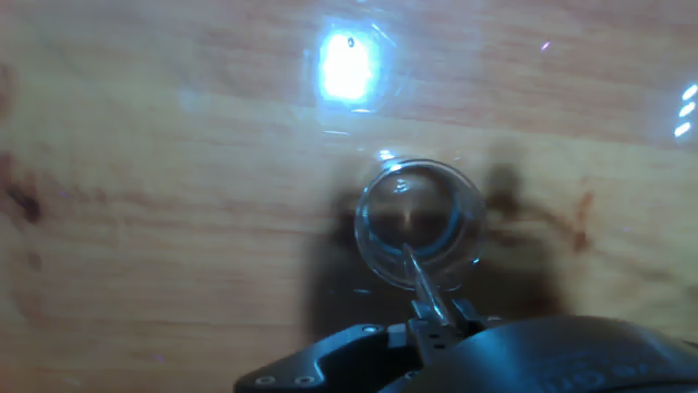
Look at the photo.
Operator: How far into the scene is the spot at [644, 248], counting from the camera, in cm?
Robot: 40.2 centimeters
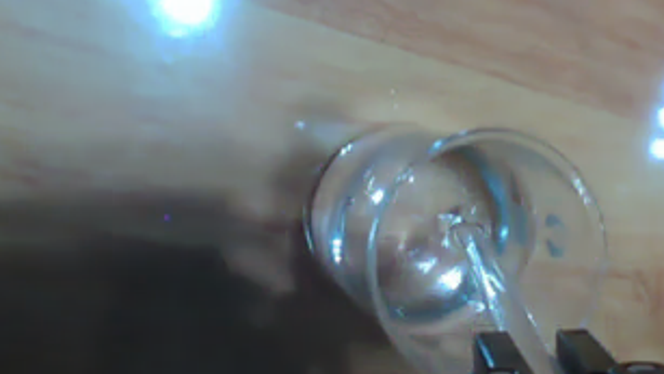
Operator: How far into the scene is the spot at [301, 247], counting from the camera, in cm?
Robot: 38.9 centimeters
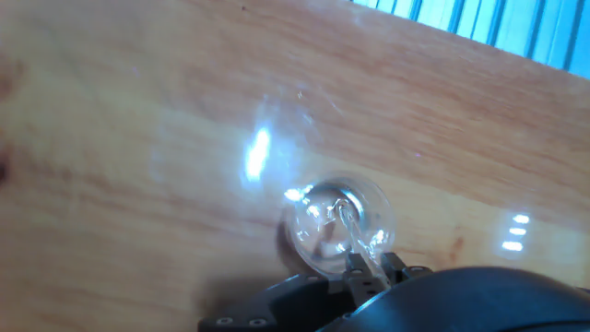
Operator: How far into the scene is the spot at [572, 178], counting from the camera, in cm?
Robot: 44.9 centimeters
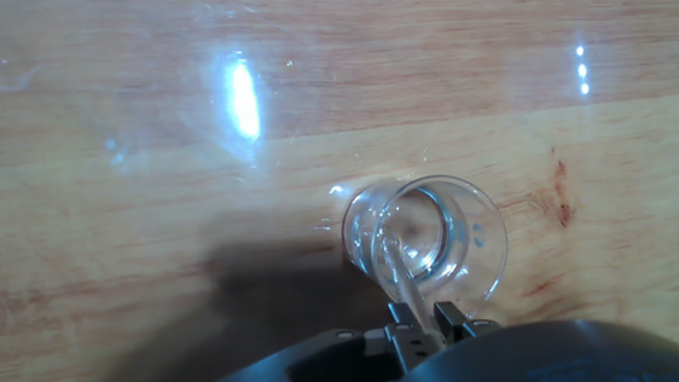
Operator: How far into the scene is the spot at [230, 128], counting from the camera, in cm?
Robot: 38.2 centimeters
